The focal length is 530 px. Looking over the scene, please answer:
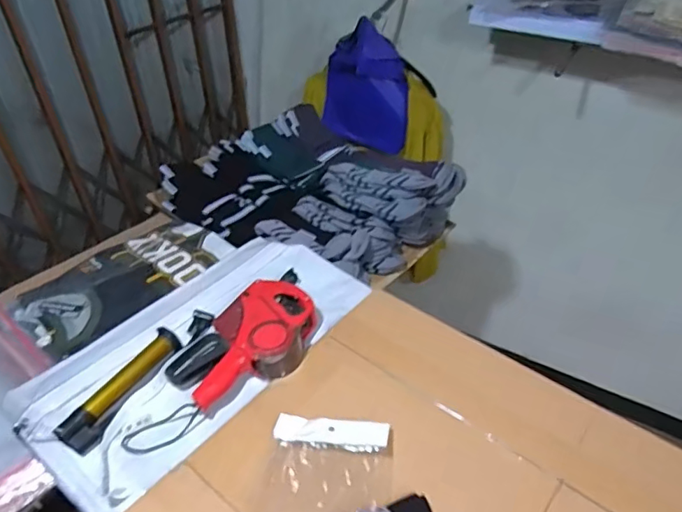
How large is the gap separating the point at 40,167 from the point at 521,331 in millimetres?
1758

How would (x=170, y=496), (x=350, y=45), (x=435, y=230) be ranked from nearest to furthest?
(x=170, y=496), (x=435, y=230), (x=350, y=45)

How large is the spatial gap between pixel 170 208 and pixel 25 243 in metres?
0.936

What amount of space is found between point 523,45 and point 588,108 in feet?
0.863

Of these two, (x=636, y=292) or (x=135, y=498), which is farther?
(x=636, y=292)

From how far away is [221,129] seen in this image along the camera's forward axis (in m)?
2.228

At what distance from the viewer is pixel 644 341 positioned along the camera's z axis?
5.503 ft

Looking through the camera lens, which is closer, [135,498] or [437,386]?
[135,498]

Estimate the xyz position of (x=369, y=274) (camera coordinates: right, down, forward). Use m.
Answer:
(0.055, 0.036, 1.033)

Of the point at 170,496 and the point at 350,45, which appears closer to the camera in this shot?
the point at 170,496

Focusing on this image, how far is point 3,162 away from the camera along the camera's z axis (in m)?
1.713

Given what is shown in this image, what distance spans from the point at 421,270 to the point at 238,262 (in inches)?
38.91

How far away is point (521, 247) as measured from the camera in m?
1.846

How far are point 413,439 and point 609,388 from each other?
1396 millimetres

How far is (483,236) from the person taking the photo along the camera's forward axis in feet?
6.187

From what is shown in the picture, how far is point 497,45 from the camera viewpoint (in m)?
1.527

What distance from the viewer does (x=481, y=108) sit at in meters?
1.660

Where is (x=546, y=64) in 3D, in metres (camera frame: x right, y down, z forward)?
(0.570, -0.531, 1.467)

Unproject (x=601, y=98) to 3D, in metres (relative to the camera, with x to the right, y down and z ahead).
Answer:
(0.730, -0.441, 1.472)

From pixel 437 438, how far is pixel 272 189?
0.702 meters

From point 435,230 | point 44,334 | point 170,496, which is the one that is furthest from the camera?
point 435,230

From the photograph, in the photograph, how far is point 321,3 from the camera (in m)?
1.768

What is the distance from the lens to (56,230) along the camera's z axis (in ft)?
6.238
